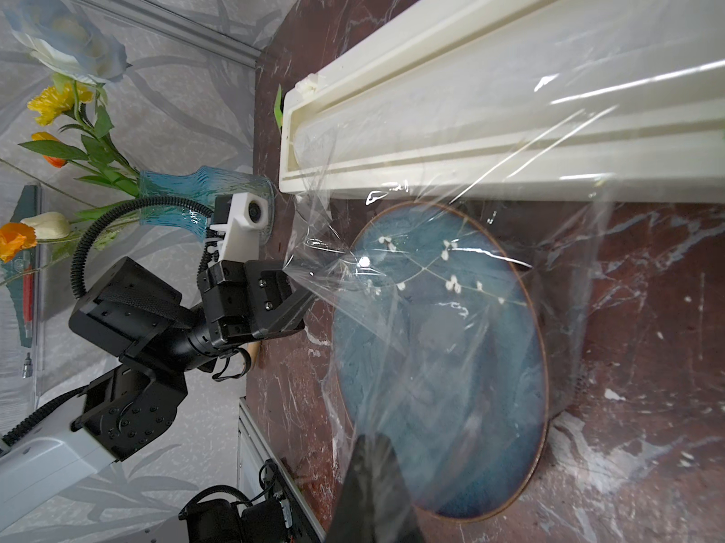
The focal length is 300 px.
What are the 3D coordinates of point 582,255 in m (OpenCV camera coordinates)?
(0.121, -0.008, 0.165)

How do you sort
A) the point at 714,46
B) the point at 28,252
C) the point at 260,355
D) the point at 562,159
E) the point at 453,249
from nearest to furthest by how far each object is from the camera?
the point at 714,46
the point at 562,159
the point at 453,249
the point at 28,252
the point at 260,355

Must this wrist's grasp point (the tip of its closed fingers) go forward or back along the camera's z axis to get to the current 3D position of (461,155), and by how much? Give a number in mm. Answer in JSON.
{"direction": "forward", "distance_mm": 52}

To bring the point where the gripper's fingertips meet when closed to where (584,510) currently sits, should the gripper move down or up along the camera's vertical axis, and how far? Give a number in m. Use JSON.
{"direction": "down", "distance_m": 0.071}

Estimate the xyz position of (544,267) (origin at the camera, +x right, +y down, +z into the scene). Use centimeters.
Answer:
(11.0, -0.2, 18.1)

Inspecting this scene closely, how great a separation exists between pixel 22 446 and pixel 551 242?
1.408 feet

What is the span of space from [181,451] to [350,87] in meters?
0.781

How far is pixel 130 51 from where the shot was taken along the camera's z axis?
57.2 centimetres

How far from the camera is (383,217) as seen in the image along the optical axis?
0.813 feet

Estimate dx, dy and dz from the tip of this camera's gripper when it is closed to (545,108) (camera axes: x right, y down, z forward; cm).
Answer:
(6.7, -10.9, 2.0)

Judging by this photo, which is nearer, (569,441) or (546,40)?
(546,40)

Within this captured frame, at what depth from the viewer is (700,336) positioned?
129 millimetres

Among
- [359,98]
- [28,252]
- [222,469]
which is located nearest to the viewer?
[359,98]

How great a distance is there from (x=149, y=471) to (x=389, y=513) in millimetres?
817

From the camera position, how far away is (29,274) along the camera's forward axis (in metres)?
0.443

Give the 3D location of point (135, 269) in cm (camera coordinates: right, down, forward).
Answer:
(-20.7, -0.1, 28.5)

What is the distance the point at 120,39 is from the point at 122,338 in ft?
1.873

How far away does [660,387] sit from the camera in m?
0.139

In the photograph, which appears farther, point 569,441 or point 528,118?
point 569,441

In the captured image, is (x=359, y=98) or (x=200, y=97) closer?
(x=359, y=98)

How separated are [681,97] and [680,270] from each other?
8.8 cm

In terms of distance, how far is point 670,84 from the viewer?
8.5 centimetres

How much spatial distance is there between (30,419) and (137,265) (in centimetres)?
14.7

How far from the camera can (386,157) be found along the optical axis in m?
0.195

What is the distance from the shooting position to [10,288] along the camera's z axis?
0.445 metres

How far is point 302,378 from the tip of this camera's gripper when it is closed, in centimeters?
38.7

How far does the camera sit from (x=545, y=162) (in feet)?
0.370
